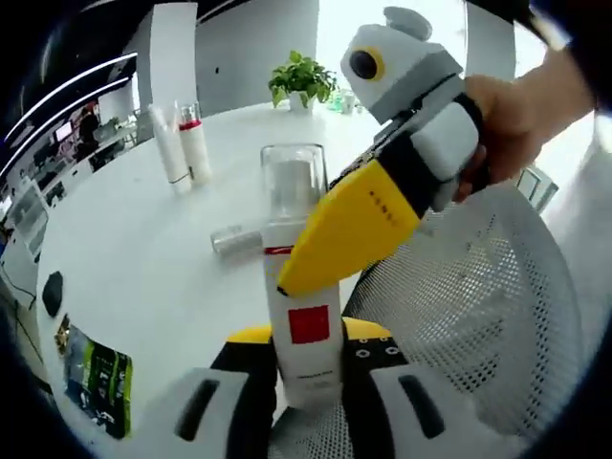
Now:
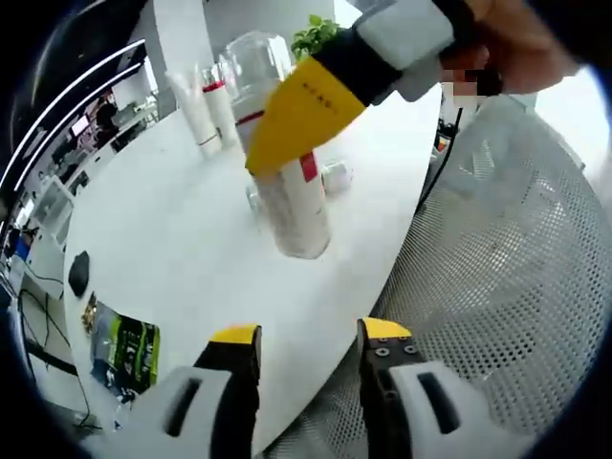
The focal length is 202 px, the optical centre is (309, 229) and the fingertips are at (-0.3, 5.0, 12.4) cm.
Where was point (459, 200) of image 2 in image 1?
[424, 237]
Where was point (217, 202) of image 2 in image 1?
[185, 242]
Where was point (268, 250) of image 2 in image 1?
[228, 293]
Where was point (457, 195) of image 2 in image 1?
[422, 233]
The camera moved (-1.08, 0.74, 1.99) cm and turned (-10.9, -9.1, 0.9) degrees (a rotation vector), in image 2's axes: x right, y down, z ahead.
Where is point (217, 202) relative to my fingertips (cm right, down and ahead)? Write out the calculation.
In image 1: (185, 242)
Lens distortion: too large to triangulate
Estimated depth ~ 24.8 cm
Right of the camera ~ -12.2 cm
Down from the camera ~ -3.6 cm
Offset = (right, down, depth) - fingertips = (-12.2, -3.6, 24.8) - (-0.3, 5.0, 12.4) = (-11.9, -8.6, 12.4) cm
Between the fingers? no
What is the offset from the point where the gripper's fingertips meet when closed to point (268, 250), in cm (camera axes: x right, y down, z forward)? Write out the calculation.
In image 1: (228, 293)
Lens distortion: small
With the camera's turn undone = (228, 293) rotated by (10.9, 9.1, -0.9) degrees = (266, 252)
Disparity in x = 266 - 268 = -2 px, too small to triangulate
Estimated depth ~ 19.5 cm
Right of the camera = (x - centre x) * depth / focal length = (268 - 309) * 19.5 / 202 = -4.0 cm
Down from the camera = (y - centre y) * depth / focal length = (250 - 229) * 19.5 / 202 = 2.0 cm
Offset = (right, down, depth) - fingertips = (-4.0, 2.0, 19.5) - (-0.3, 5.0, 12.4) = (-3.7, -3.0, 7.1) cm
Between the fingers? no
